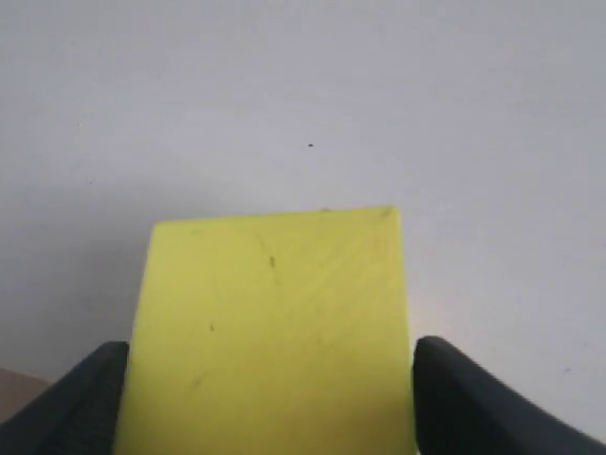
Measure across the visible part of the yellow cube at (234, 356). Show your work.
True size ≈ 5.3 cm
Edges: (130, 356), (409, 356)
Size in the image = 409 - 130 = 279 px
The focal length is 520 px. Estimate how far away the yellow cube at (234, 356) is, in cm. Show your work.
Distance from the camera = focal length × true size / size in the image = 520 × 5.3 / 279 = 9.9 cm
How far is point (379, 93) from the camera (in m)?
0.21
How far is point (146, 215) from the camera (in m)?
0.22
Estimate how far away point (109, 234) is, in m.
0.22
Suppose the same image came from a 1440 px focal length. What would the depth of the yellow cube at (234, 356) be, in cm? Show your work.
Distance from the camera = focal length × true size / size in the image = 1440 × 5.3 / 279 = 27.4 cm
